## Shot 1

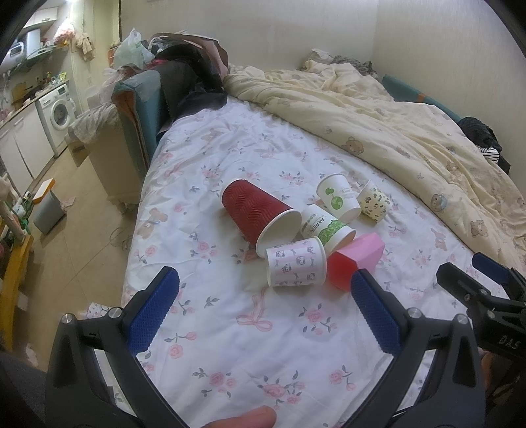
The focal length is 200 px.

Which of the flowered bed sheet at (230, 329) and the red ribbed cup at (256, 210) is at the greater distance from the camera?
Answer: Probably the red ribbed cup.
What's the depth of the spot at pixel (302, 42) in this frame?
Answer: Maybe 1117 millimetres.
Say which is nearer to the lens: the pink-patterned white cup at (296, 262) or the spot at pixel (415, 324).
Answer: The spot at pixel (415, 324) is closest.
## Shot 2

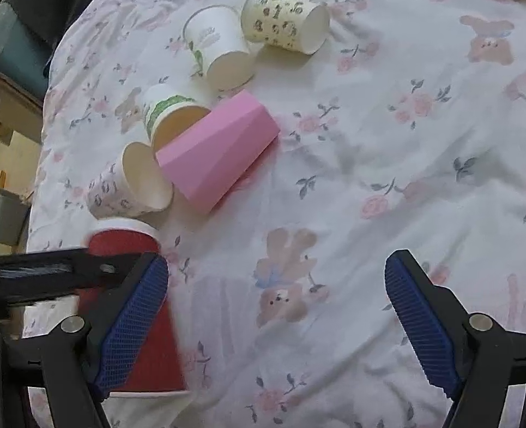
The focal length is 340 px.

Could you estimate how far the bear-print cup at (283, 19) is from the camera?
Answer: Its depth is about 275 millimetres.
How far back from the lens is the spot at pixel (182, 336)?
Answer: Roughly 272 millimetres.
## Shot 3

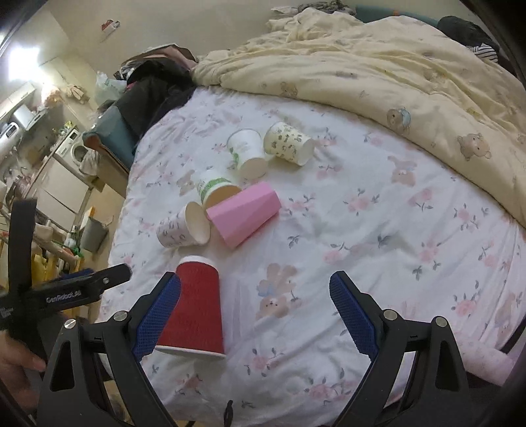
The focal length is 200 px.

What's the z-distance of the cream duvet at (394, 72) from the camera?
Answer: About 304 millimetres.
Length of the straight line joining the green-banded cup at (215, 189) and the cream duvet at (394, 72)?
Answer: Approximately 507 millimetres.
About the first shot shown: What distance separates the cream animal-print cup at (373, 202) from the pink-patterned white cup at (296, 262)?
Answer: Best guess: 223 millimetres.
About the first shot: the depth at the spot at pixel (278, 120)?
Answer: I'd say 659 millimetres.
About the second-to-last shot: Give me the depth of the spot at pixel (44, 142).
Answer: Around 471 millimetres.
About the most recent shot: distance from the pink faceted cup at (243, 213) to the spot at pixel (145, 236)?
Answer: Roughly 249 millimetres.
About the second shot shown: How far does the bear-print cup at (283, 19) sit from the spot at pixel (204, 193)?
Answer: My estimate is 178 millimetres.
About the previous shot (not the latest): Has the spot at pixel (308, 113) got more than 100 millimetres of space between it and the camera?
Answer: Yes
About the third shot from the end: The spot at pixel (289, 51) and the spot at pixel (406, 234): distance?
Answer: My estimate is 1487 millimetres.
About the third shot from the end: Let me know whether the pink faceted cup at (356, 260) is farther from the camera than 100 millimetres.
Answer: Yes
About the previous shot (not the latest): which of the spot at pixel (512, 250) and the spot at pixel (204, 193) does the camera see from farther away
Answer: The spot at pixel (204, 193) is further.
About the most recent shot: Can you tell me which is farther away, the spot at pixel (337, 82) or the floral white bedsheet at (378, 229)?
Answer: That would be the spot at pixel (337, 82).
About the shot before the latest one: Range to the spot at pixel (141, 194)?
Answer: 286 millimetres.
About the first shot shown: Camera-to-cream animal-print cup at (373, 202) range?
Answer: The cream animal-print cup at (373, 202) sits about 356 millimetres away.
